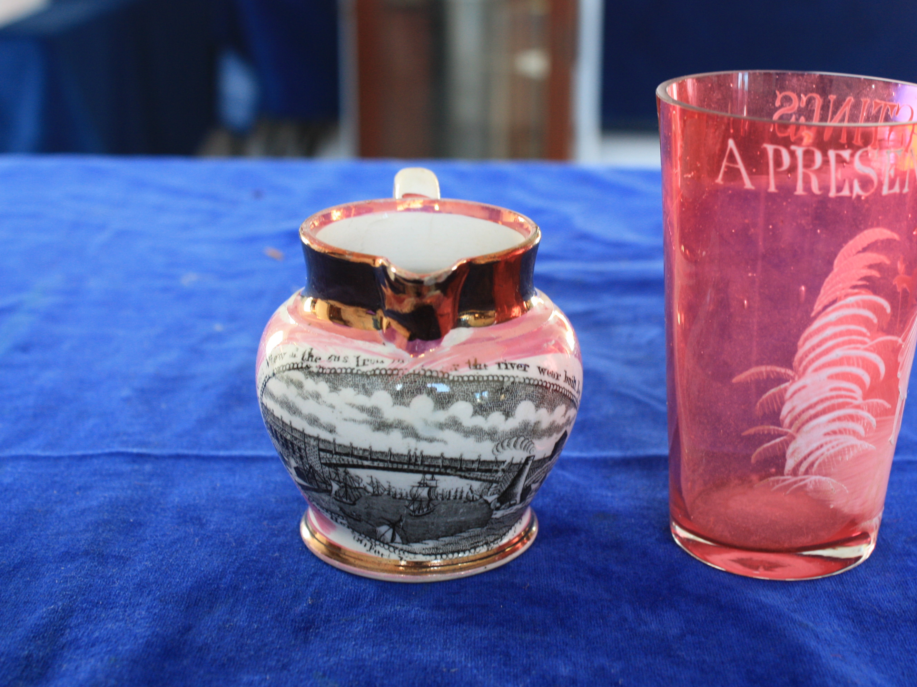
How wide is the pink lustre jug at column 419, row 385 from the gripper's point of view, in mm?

72

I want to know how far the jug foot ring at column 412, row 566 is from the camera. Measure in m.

0.356

